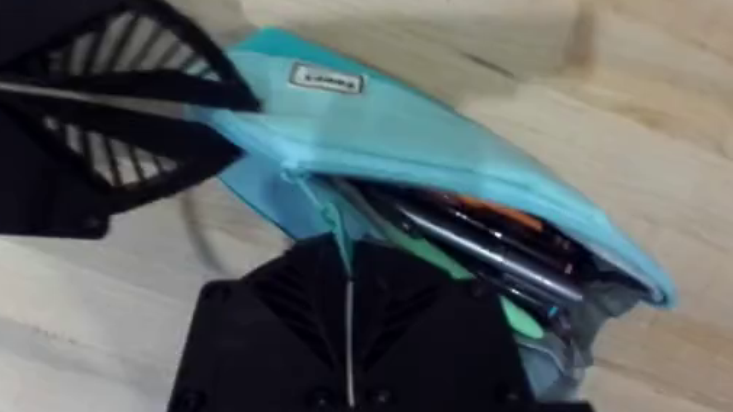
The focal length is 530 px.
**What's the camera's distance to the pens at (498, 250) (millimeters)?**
Roughly 252 millimeters.

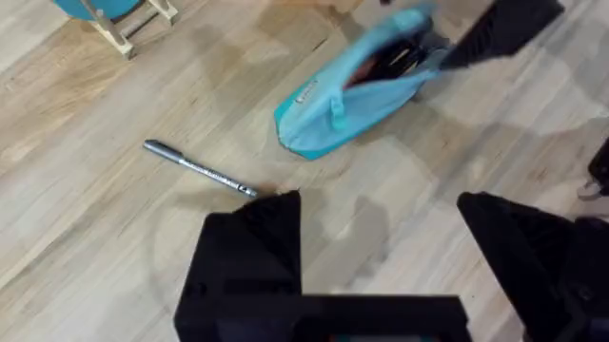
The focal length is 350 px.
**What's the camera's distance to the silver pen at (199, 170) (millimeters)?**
Roughly 401 millimeters.

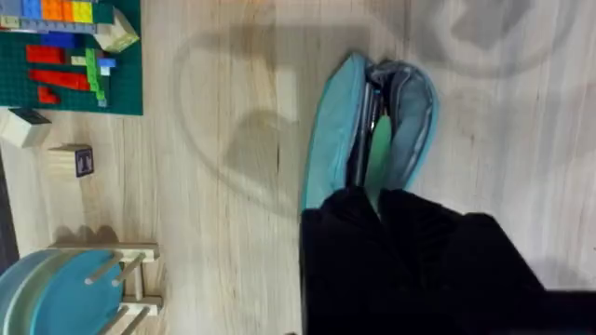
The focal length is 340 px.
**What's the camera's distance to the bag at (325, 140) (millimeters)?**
Roughly 302 millimeters.

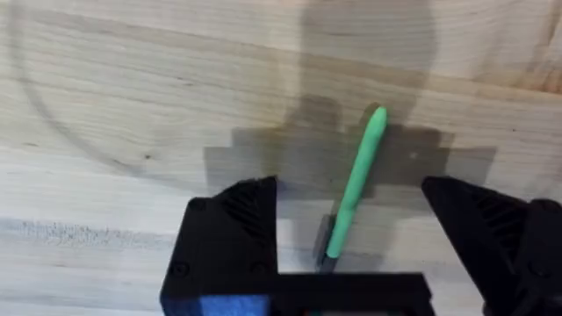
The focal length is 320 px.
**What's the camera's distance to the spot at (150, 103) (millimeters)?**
Roughly 179 millimeters.

